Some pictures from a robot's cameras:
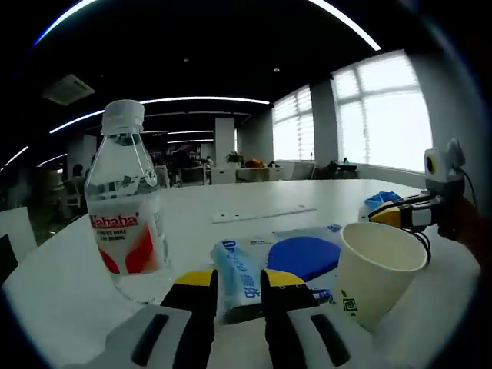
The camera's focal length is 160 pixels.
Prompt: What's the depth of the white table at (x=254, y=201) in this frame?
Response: Approx. 20.9 inches

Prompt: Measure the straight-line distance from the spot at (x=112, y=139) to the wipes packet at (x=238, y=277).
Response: Approx. 6.3 inches

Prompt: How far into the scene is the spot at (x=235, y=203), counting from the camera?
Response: Approx. 20.4 inches

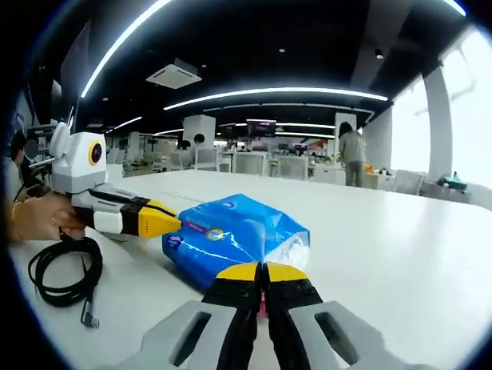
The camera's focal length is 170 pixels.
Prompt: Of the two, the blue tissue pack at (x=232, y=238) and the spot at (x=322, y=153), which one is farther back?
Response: The spot at (x=322, y=153)

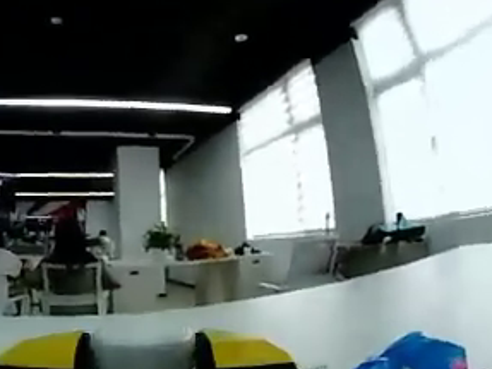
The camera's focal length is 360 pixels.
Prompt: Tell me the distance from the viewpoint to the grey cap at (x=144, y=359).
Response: Approx. 3.6 inches

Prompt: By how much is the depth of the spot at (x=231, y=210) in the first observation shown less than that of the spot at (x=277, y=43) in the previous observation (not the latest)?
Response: 67.3 inches

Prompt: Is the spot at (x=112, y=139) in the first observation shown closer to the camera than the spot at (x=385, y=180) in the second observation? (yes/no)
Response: Yes

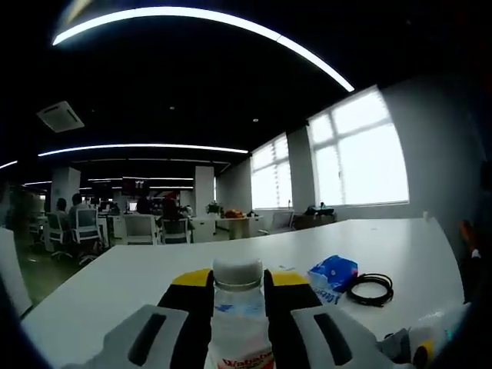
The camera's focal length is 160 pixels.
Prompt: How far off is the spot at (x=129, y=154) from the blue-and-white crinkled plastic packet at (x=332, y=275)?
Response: Approx. 216.6 inches

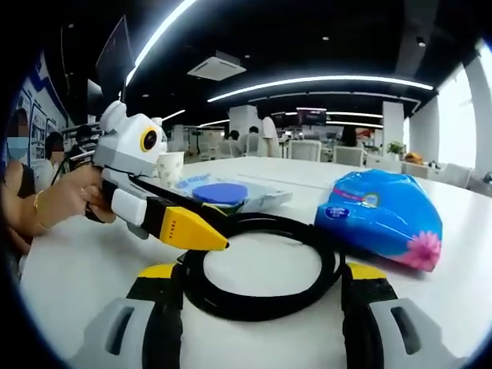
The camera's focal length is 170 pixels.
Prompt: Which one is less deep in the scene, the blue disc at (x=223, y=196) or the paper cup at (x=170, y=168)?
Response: The blue disc

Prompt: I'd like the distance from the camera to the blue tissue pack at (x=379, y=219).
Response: Approx. 4.6 inches

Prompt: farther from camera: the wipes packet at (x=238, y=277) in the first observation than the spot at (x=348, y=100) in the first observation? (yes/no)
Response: No

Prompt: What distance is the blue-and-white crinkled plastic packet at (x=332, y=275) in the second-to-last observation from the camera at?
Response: Approx. 12.2 inches

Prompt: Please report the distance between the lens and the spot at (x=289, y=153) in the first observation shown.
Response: Approx. 161.8 inches

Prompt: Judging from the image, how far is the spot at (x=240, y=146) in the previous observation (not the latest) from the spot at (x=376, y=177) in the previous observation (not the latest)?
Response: Approx. 150.3 inches

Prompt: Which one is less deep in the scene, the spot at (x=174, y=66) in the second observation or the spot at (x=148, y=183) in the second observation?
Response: The spot at (x=148, y=183) in the second observation

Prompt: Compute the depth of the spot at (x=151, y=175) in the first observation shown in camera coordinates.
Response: Approx. 3.7 inches

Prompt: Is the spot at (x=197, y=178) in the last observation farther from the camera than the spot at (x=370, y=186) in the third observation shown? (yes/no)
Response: No

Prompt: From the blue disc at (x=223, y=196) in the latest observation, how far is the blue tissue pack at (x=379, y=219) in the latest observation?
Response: Approx. 8.6 inches

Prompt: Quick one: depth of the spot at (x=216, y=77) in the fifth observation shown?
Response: Approx. 140.4 inches

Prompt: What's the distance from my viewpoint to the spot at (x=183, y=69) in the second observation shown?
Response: Approx. 106.3 inches

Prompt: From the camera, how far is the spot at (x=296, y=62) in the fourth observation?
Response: Approx. 71.4 inches

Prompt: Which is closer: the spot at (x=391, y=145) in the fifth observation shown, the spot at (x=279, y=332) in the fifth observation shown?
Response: The spot at (x=279, y=332) in the fifth observation shown

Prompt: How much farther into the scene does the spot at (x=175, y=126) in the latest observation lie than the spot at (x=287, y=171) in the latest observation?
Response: Approx. 178.8 inches

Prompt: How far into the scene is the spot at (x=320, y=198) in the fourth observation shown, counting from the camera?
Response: Approx. 110.3 inches

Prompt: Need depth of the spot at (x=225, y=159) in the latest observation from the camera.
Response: Approx. 39.0 inches

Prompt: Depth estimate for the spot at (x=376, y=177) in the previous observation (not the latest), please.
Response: Approx. 70.5 inches

